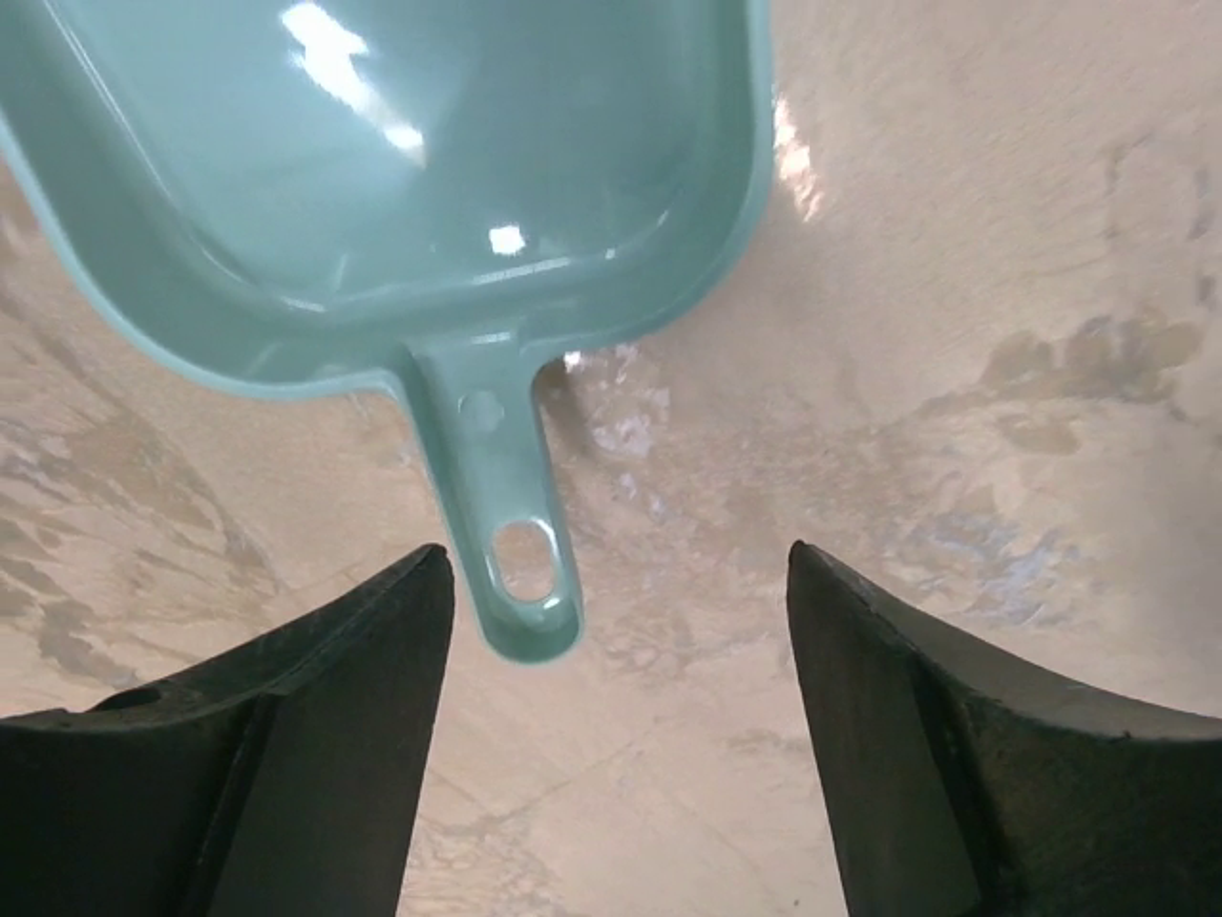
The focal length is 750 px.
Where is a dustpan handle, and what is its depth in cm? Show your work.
Location: (468, 396)
Endpoints: (444, 512), (555, 489)
Size in the image = √((555 − 444)² + (512 − 489)²) = 113 px
Physical size ≈ 2.6 cm
Distance from the camera = focal length × physical size / size in the image = 750 × 2.6 / 113 = 17.3 cm
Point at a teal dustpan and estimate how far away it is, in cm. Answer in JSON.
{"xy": [409, 199], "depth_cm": 16.7}
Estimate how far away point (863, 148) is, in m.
0.166
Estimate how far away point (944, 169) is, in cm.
16.9
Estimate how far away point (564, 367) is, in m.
0.194
